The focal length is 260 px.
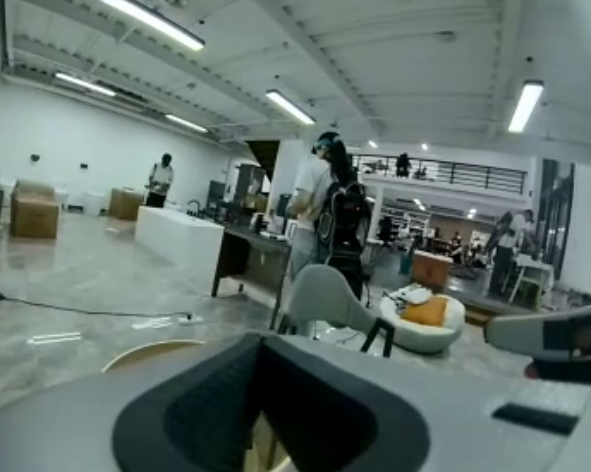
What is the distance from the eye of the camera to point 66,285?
1.67m

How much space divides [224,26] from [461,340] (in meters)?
4.38

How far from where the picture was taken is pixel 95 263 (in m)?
2.32

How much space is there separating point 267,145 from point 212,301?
3396mm

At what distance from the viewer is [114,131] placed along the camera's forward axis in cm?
405.2

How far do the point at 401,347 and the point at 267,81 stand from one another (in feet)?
12.72

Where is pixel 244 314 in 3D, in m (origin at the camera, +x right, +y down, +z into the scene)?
(-0.450, 0.727, 2.295)

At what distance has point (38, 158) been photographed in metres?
3.25

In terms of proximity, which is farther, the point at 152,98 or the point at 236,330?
the point at 152,98

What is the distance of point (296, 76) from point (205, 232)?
251.2 cm

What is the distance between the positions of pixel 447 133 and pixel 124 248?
5.61 metres

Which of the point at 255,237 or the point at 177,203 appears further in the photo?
the point at 177,203

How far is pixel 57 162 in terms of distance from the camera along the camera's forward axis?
3.52m

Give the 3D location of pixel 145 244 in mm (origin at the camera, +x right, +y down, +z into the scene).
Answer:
(-2277, 164, 3552)

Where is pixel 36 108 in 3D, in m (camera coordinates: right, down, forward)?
(-4.618, -2.243, 2.968)

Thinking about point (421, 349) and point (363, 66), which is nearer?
point (421, 349)

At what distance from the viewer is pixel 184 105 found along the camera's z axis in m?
4.43

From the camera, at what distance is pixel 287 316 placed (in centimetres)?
102.9

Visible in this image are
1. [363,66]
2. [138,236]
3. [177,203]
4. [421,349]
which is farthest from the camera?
[177,203]

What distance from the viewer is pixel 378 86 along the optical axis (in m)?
3.17

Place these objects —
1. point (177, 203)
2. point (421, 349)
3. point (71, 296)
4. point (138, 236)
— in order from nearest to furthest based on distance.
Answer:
point (71, 296) < point (421, 349) < point (138, 236) < point (177, 203)

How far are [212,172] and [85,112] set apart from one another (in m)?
2.83

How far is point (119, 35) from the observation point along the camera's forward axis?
2.13 meters
